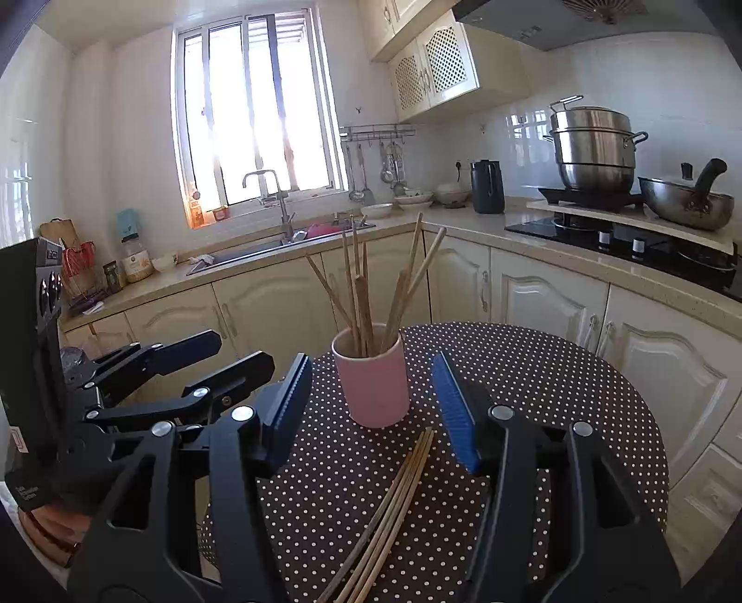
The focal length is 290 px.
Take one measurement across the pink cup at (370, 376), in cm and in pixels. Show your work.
Real span ≈ 7.5 cm
Opposite edges: (340, 381), (406, 372)
Apparent span = √((406 - 340)² + (381 - 372)²) = 67 px
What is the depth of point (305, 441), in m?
0.309
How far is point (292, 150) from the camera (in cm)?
147.5
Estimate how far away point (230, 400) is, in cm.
11.1
